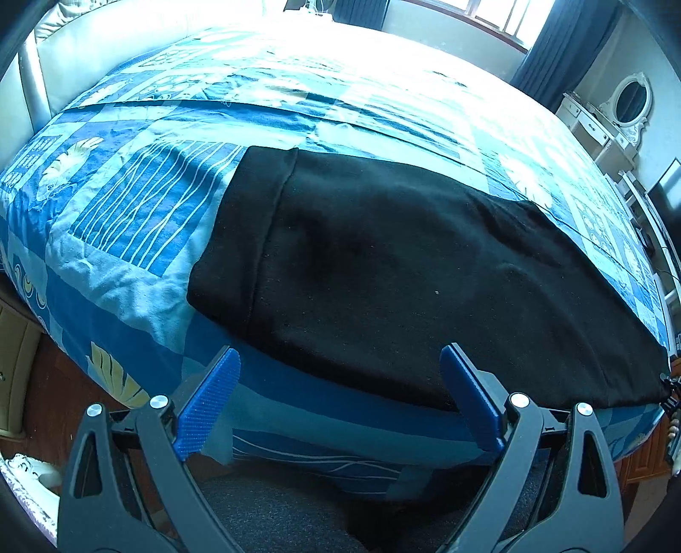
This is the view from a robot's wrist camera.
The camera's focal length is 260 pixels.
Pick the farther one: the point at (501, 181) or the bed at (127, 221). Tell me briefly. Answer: The point at (501, 181) lies farther out.
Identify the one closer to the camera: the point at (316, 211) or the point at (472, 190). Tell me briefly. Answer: The point at (316, 211) is nearer.
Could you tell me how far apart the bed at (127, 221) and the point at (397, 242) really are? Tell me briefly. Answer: Just about 22.2cm.
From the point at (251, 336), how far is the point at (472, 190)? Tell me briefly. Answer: 22.4cm or so.
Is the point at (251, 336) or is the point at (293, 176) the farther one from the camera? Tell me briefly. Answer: The point at (293, 176) is further away.
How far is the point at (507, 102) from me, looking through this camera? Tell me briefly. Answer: Approximately 62.9cm.
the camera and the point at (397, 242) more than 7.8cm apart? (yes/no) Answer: Yes.
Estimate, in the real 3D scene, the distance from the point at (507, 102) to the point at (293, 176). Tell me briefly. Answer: Roughly 93.4cm in a straight line.
